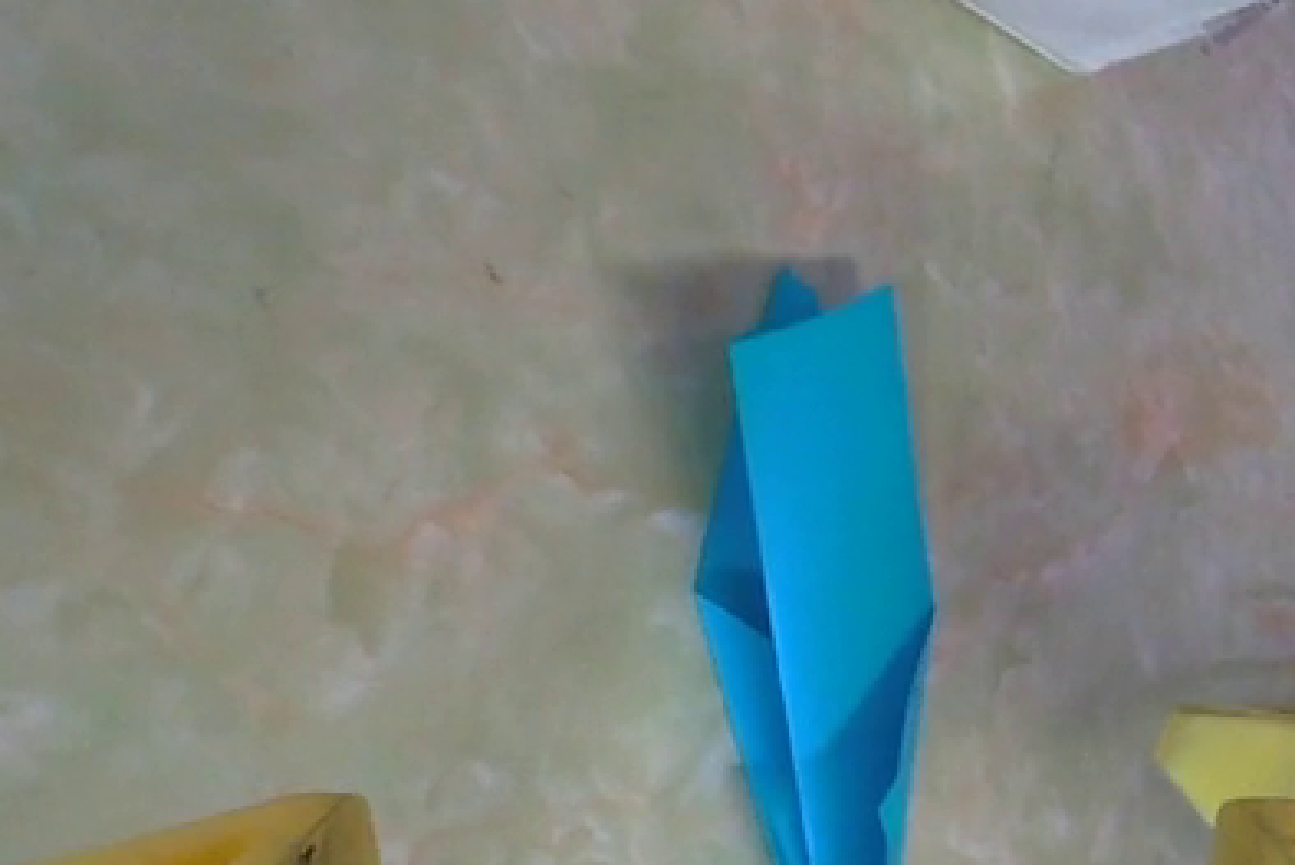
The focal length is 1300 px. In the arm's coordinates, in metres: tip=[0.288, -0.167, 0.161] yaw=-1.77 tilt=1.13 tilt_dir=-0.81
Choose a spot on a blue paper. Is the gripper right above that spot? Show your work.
Blue paper: at (816, 596)
Going straight down, the gripper lands at: (9, 776)
Error right in the image ≈ 0.160 m
Error up in the image ≈ 0.045 m
Image right, in the arm's axes = (cos(yaw), sin(yaw)) = (cos(-1.77), sin(-1.77)) = (-0.198, -0.980)
Image up, in the arm's axes = (-sin(yaw), cos(yaw)) = (0.980, -0.198)
Move = error right · image right + error up · image up = 0.160 · (-0.198, -0.980) + 0.045 · (0.980, -0.198) = (0.012, -0.166) m
Goal = tip + move = (0.288, -0.167) + (0.012, -0.166) = (0.300, -0.333) m
Length of the move = √(0.012² + (-0.166)²) = 0.166 m
Lined up (within 0.02 m)? 0.166 ≥ 0.02, so no
